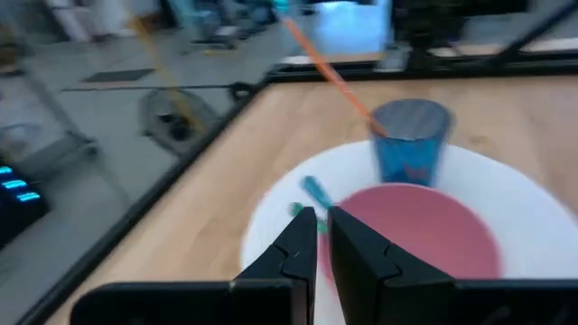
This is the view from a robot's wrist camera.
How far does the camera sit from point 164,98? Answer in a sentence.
The depth is 177.1 cm.

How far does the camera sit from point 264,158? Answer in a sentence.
The depth is 52.0 cm.

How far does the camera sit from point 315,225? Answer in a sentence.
The depth is 8.9 cm.

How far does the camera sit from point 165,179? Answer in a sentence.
The depth is 51.0 cm.

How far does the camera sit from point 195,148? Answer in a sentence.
The depth is 57.0 cm.

